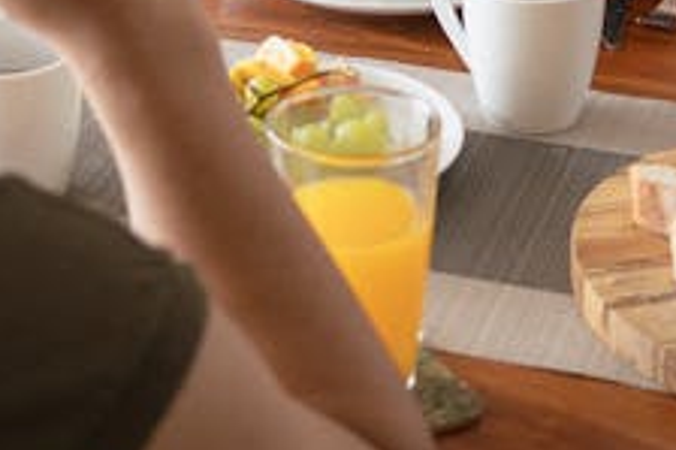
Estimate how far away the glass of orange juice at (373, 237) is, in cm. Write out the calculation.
Endpoints: (264, 116), (418, 366)
Real span ≈ 15.5 cm
Apparent span = √((418 − 264)² + (366 − 116)²) = 294 px
Focal length ≈ 2230 px
Distance = focal length × real span ÷ apparent span = 2230 × 15.5 ÷ 294 = 117.6 cm
